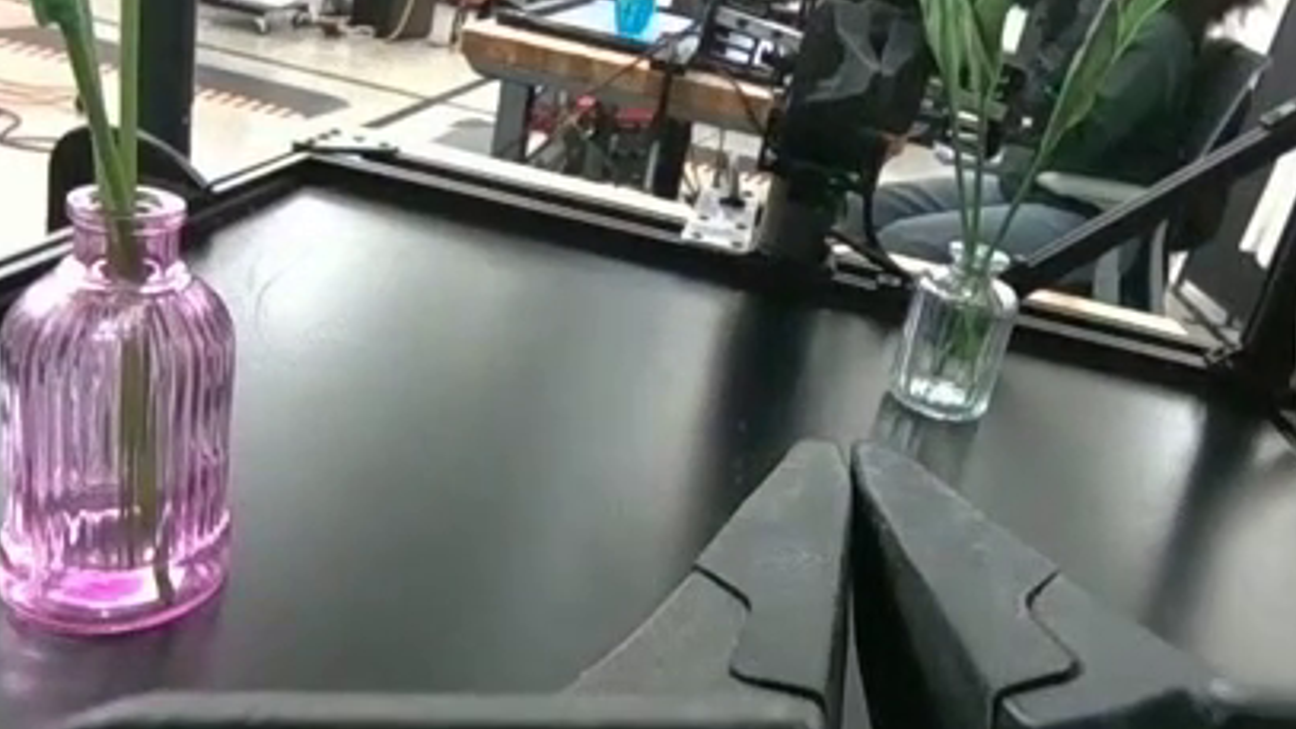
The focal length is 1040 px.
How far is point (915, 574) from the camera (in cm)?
7.7
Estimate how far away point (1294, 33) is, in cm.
370.8
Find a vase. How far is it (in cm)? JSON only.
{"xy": [113, 339], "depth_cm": 28.4}
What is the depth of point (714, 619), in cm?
6.7
